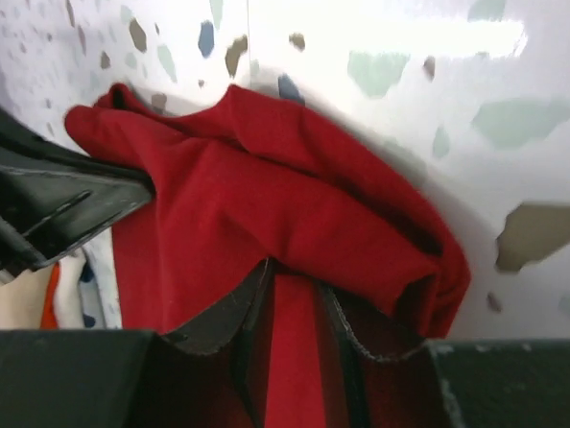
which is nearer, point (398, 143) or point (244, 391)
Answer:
Point (244, 391).
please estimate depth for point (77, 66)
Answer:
294 millimetres.
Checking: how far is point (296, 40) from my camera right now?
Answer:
128 millimetres.
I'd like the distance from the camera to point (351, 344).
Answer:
70 millimetres.
